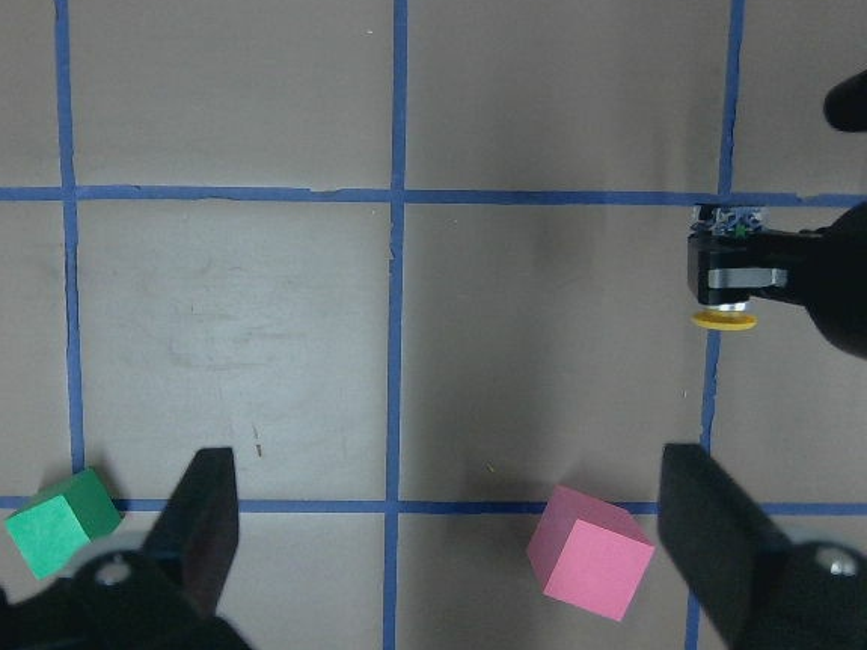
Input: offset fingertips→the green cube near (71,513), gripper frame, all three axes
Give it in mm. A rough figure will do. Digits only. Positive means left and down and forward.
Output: [241, 179, 287]
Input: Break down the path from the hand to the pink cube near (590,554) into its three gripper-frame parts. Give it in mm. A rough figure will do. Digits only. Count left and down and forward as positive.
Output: [-114, 205, 287]
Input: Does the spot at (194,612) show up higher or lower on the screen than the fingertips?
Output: lower
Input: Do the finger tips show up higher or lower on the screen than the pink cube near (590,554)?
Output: higher
